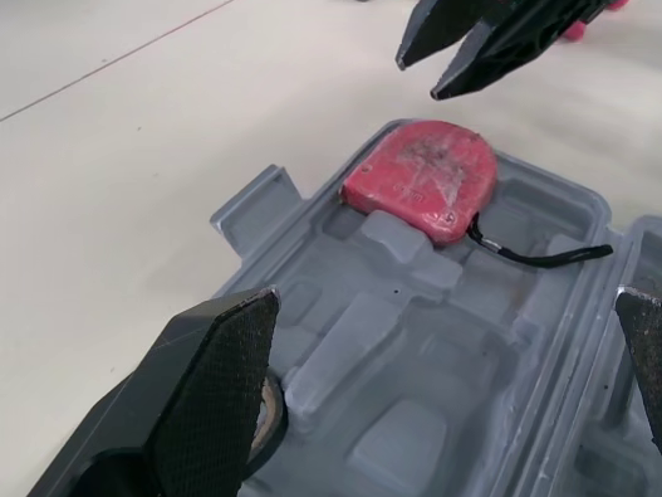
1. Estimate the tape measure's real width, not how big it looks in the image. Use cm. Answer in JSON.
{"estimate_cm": 6.0}
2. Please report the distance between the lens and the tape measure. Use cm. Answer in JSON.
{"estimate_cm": 22.4}
